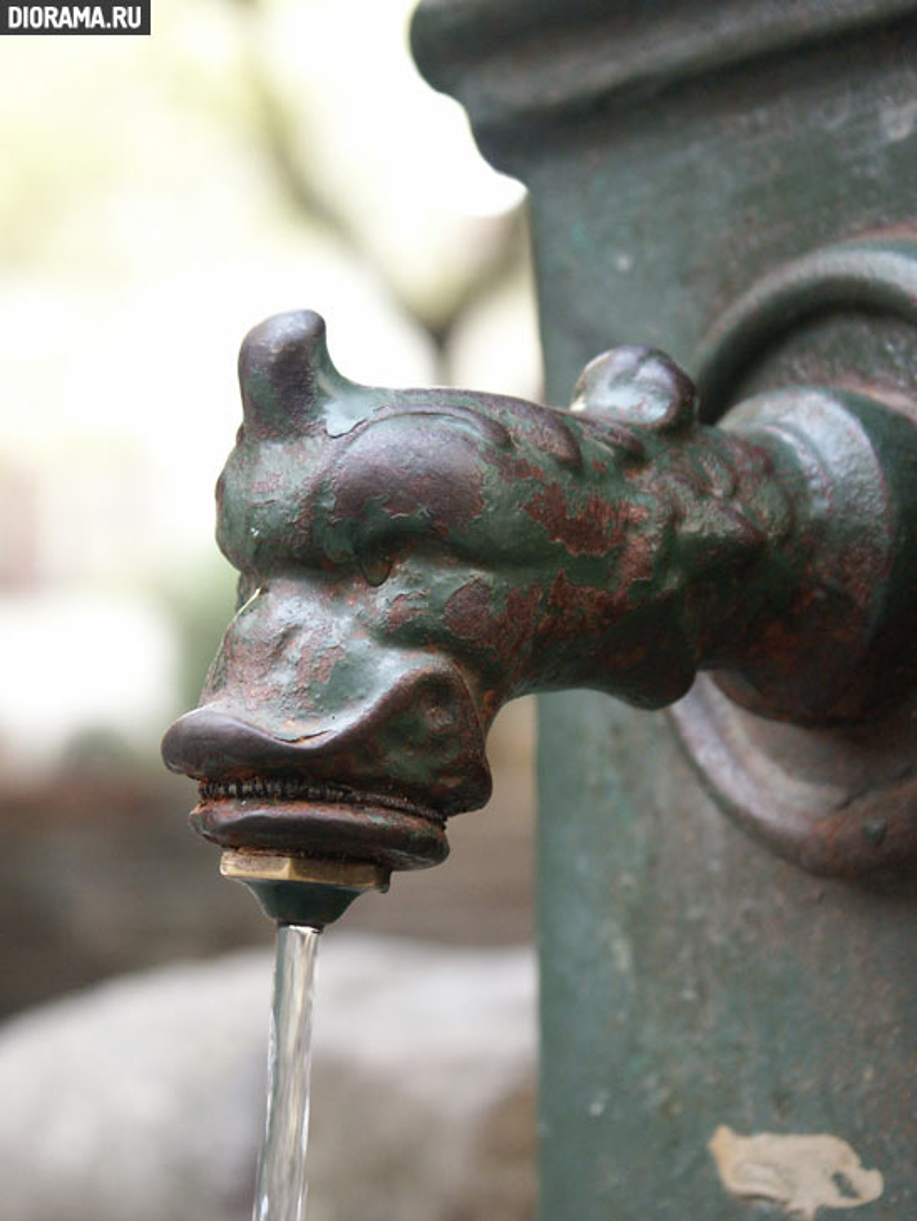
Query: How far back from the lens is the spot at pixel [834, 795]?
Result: 0.508 m
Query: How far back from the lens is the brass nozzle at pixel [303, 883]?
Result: 0.423 m
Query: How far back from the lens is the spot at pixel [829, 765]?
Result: 0.513 m
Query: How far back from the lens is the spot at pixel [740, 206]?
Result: 0.551 m
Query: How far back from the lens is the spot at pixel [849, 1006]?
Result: 0.523 m
